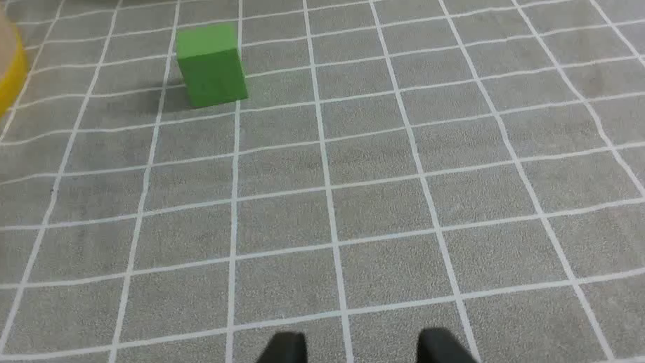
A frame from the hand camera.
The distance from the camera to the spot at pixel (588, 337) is 24.2 cm.
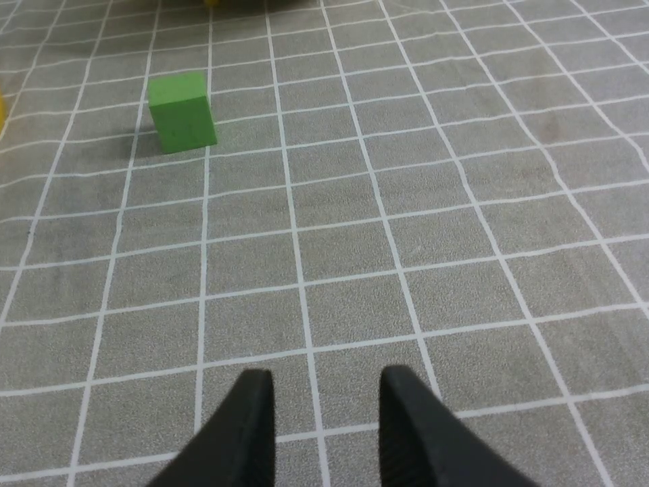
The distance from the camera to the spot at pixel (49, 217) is 34.7 cm.
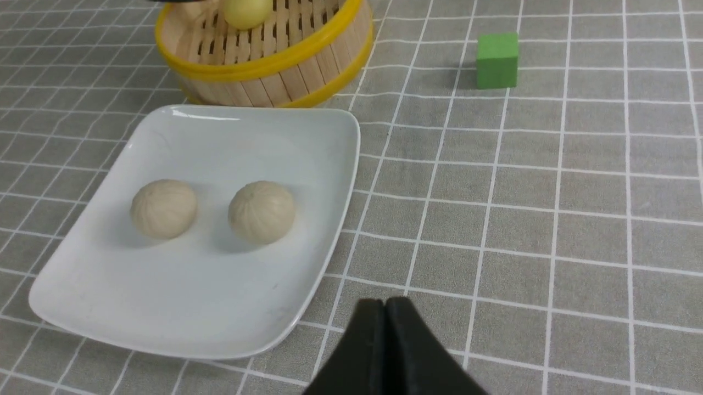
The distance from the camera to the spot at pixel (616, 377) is 29.6 cm.
